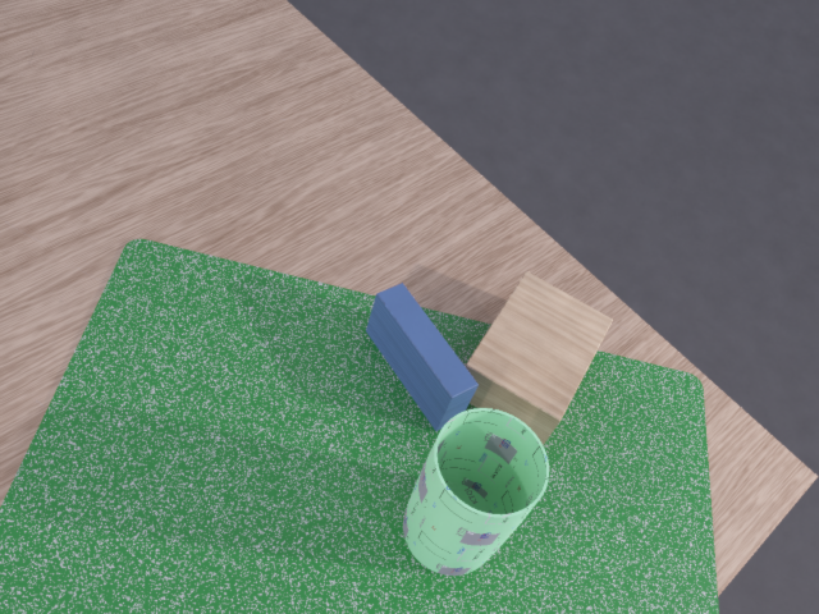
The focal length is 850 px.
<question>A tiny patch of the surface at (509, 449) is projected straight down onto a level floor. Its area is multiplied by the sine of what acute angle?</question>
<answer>0°</answer>
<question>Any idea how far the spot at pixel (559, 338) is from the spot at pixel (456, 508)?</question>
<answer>8.5 inches</answer>
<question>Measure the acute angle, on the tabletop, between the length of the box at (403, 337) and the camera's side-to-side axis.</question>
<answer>56°</answer>
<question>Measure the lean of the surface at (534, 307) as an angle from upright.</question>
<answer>90°</answer>
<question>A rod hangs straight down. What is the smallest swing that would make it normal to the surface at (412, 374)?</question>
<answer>90°</answer>
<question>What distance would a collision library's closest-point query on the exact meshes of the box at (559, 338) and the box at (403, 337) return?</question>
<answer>0.3 inches</answer>
